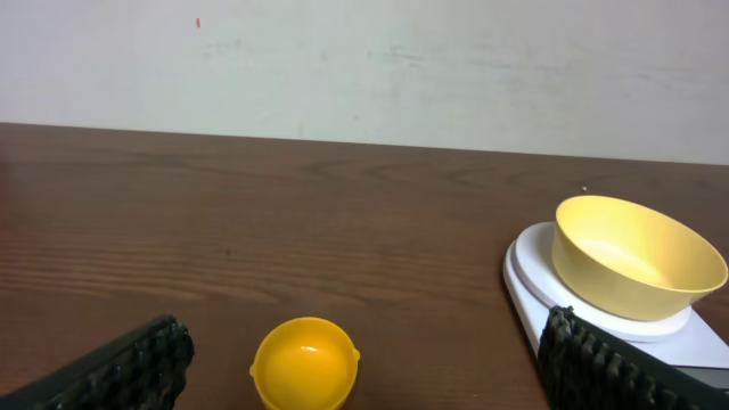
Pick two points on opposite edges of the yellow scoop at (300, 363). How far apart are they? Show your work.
Real size ~ 6.6 cm
Opposite edges: (253, 363), (358, 363)
Size in the image = 358 - 253 = 105 px
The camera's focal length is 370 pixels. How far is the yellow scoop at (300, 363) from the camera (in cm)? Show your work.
Depth = focal length * real size / size in the image = 370 * 6.6 / 105 = 23.3 cm
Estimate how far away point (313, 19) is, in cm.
51.8
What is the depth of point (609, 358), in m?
0.074
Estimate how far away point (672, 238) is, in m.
0.310
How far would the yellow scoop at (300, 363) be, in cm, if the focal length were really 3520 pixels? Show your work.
Depth = focal length * real size / size in the image = 3520 * 6.6 / 105 = 221.3 cm
